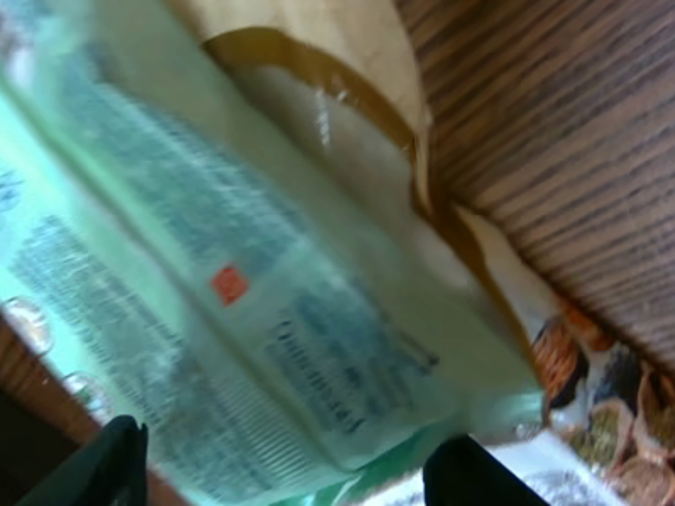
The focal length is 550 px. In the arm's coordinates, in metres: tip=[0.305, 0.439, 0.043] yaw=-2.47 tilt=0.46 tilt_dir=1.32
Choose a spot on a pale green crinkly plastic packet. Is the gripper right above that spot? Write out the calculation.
Pale green crinkly plastic packet: at (227, 310)
Where the gripper would land: (298, 448)
Error right in the image ≈ -0.016 m
Error up in the image ≈ 0.019 m
Image right, in the arm's axes = (cos(yaw), sin(yaw)) = (cos(-2.47), sin(-2.47)) = (-0.783, -0.622)
Image up, in the arm's axes = (-sin(yaw), cos(yaw)) = (0.622, -0.783)
Move = error right · image right + error up · image up = -0.016 · (-0.783, -0.622) + 0.019 · (0.622, -0.783) = (0.024, -0.005) m
Target = tip + move = (0.305, 0.439) + (0.024, -0.005) = (0.329, 0.434) m
Length of the move = √(0.024² + (-0.005)²) = 0.025 m
Lined up (within 0.02 m)? 0.025 ≥ 0.02, so no
